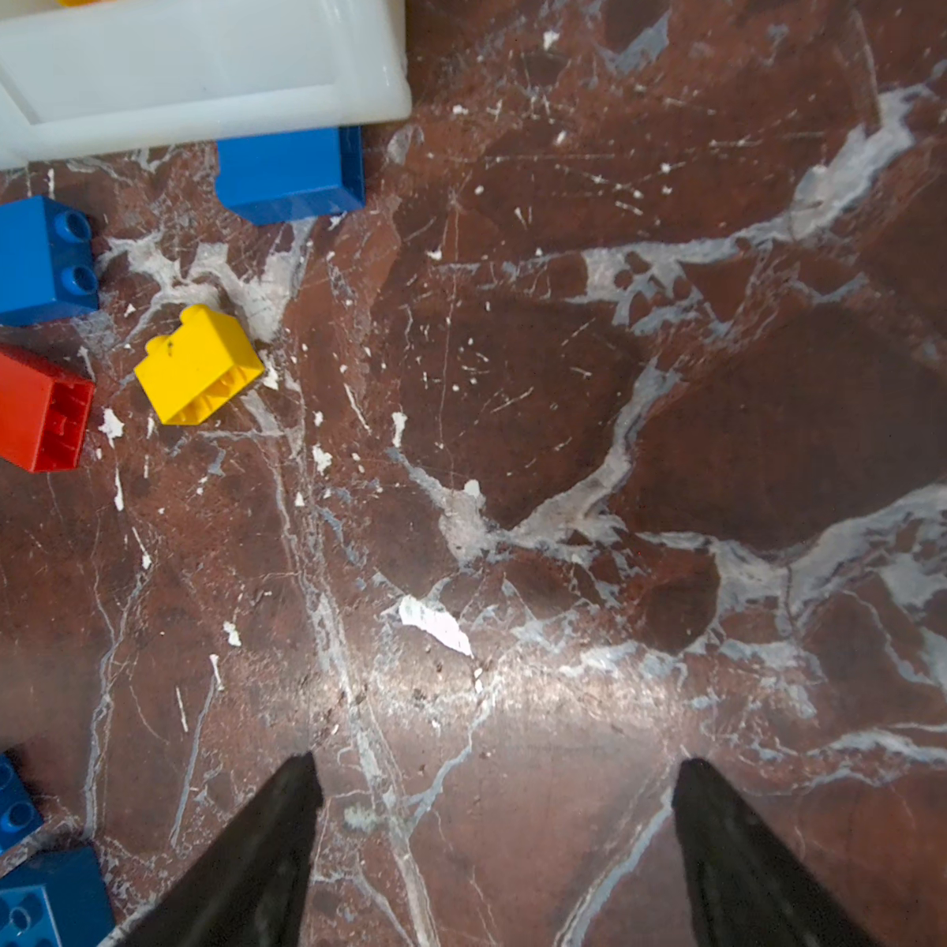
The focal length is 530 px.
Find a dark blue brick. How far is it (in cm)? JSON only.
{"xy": [290, 175], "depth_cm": 15.0}
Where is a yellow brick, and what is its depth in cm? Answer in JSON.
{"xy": [200, 363], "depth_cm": 16.2}
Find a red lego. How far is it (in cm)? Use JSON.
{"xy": [21, 402], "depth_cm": 17.9}
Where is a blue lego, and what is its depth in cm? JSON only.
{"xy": [27, 241], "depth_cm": 17.3}
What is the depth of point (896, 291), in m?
0.13
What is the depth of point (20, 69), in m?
0.14
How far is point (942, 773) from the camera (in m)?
0.14
